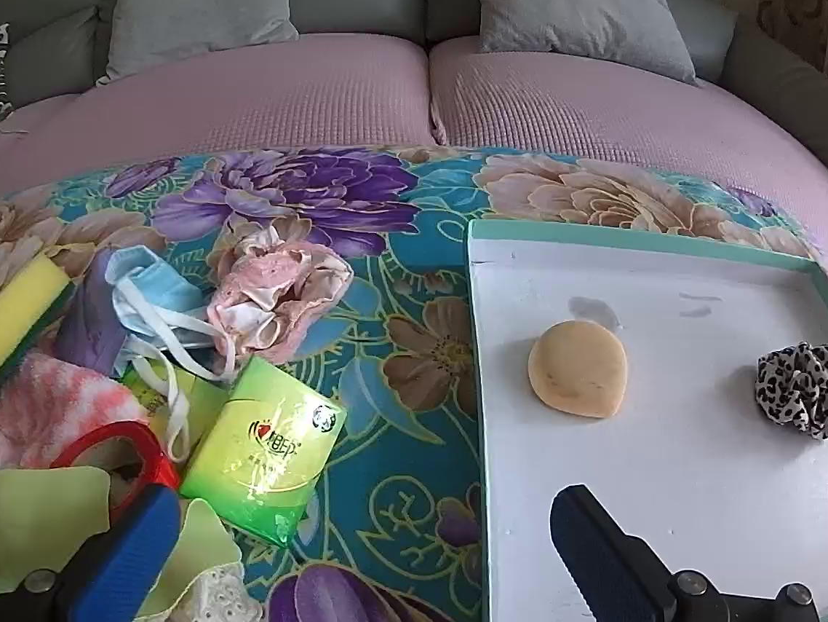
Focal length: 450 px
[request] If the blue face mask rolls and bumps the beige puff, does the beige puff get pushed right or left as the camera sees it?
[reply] right
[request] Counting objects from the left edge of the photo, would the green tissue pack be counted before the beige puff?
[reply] yes
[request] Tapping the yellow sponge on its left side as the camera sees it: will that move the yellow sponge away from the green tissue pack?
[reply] no
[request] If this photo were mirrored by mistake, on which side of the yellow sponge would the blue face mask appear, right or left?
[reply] left
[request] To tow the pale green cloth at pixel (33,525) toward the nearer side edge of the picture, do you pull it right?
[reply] no
